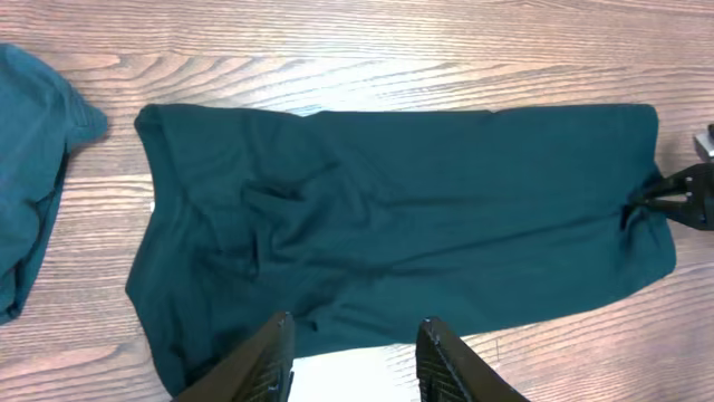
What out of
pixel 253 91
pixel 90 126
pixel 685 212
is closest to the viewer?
pixel 90 126

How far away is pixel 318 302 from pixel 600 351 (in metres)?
0.372

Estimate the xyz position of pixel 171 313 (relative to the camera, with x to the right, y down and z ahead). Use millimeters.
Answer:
(-182, 108, 351)

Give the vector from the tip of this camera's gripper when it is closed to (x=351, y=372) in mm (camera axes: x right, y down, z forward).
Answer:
(-6, 149, 293)

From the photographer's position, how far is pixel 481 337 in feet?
1.394

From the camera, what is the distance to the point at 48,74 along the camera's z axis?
1.036 ft

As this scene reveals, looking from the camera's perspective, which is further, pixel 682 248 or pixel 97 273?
pixel 682 248

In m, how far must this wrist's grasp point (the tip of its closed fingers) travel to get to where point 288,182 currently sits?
0.297

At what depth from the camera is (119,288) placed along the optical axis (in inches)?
13.61

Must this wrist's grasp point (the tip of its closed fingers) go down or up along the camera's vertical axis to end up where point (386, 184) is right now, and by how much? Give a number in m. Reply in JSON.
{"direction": "up", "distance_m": 0.053}

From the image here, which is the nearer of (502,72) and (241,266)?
(241,266)

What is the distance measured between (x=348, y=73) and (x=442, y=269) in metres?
0.250

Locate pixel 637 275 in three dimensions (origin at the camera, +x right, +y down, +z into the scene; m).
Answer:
(0.365, 0.095, 0.468)

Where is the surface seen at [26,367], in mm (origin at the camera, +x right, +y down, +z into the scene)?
(-300, 150, 325)

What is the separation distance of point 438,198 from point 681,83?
42.7cm

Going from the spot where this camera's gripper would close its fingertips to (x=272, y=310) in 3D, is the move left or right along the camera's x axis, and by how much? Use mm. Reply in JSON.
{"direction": "left", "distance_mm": 86}

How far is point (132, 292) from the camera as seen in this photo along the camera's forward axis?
1.138 ft

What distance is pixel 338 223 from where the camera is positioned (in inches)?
15.36

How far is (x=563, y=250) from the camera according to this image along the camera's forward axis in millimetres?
456

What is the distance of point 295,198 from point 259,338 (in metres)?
0.306

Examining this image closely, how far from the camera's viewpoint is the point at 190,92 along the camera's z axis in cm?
37.4

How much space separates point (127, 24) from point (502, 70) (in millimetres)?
430

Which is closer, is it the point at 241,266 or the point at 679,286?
the point at 241,266

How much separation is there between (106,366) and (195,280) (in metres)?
0.110

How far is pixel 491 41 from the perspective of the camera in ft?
1.508

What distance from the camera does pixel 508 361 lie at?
430 millimetres

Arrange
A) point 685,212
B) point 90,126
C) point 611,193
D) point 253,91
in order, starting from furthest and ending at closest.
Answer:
point 611,193 → point 685,212 → point 253,91 → point 90,126
